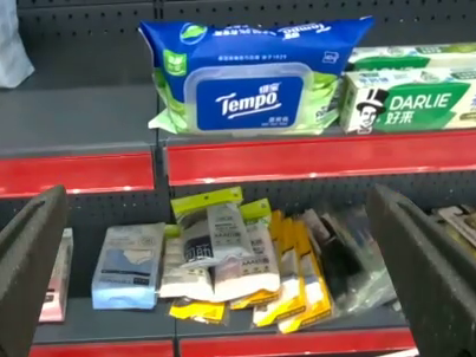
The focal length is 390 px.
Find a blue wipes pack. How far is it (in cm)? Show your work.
Pixel: (252, 72)
Endpoints: (256, 28), (258, 134)
Size in the image = √((258 − 256)² + (134 − 28)²) = 106 px
Actual size ≈ 9.6 cm
Depth = focal length × actual size / size in the image = 390 × 9.6 / 106 = 35.3 cm
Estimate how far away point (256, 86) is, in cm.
34.6
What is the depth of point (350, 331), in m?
0.662
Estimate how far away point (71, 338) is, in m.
0.707
